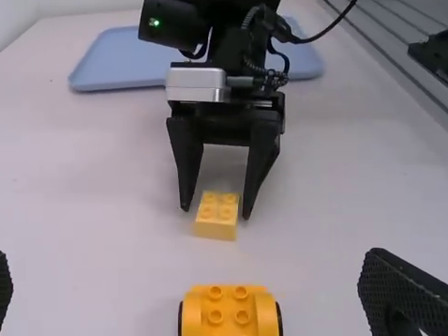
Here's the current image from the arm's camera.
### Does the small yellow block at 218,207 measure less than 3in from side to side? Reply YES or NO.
YES.

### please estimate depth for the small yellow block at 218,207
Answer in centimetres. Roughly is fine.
30cm.

